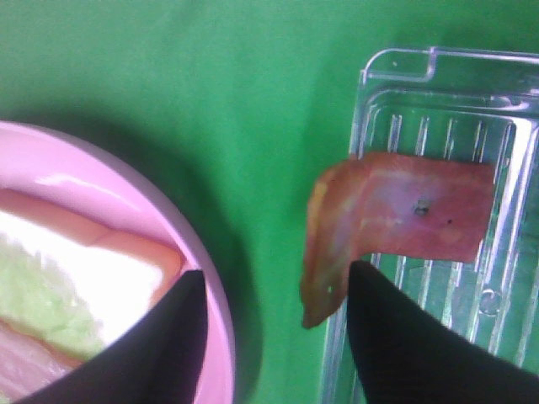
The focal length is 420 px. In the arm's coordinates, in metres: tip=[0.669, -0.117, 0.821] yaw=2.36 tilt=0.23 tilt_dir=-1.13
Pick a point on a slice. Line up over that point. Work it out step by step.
Slice: at (382, 202)
Going straight down, the gripper lands at: (300, 209)
Error right in the image ~ 0.034 m
Error up in the image ~ 0.008 m
Image right, in the arm's axes = (cos(yaw), sin(yaw)) = (cos(2.36), sin(2.36)) = (-0.710, 0.704)
Image up, in the arm's axes = (-sin(yaw), cos(yaw)) = (-0.704, -0.710)
Move = error right * image right + error up * image up = 0.034 * (-0.710, 0.704) + 0.008 * (-0.704, -0.710) = (-0.030, 0.018) m
Goal = tip + move = (0.669, -0.117) + (-0.030, 0.018) = (0.639, -0.099) m
Distance to move = sqrt((-0.030)**2 + 0.018**2) = 0.035 m
Lined up already (within 0.02 m)? 0.035 >= 0.02, so no
